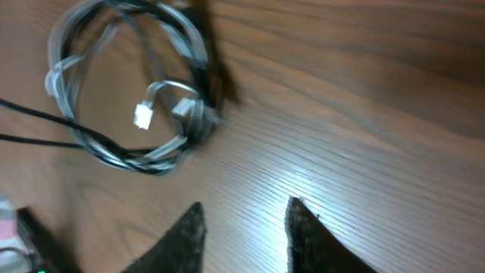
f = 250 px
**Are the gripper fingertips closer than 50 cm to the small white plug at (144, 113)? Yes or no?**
yes

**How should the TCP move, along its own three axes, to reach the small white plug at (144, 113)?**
left: 10.9 cm, down: 2.0 cm, forward: 18.7 cm

